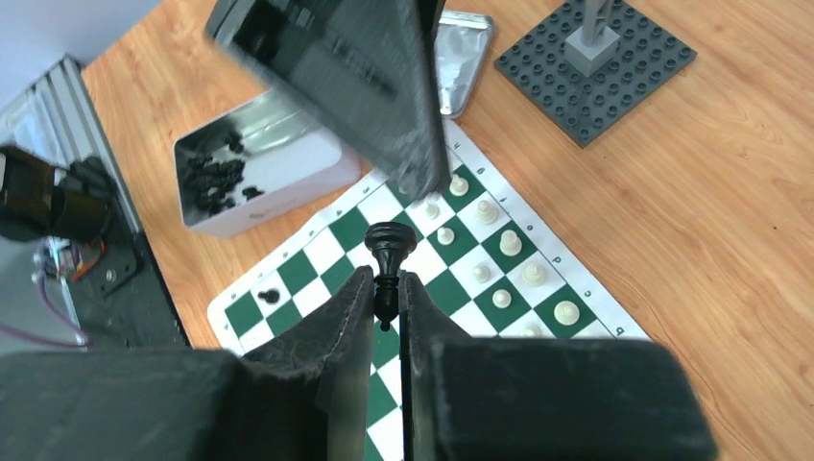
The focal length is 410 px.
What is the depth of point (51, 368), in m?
0.03
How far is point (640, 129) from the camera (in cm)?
36.9
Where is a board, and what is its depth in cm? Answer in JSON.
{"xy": [306, 268], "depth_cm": 42.8}
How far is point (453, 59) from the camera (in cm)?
43.8
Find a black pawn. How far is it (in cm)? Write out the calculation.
Position in the image: (391, 240)
Edge pixels: (390, 222), (390, 327)
Size in pixels = 327 − 222 = 105 px
Actual size ≈ 3.7 cm
Distance = focal length × actual size ÷ size in pixels = 410 × 3.7 ÷ 105 = 14.4 cm
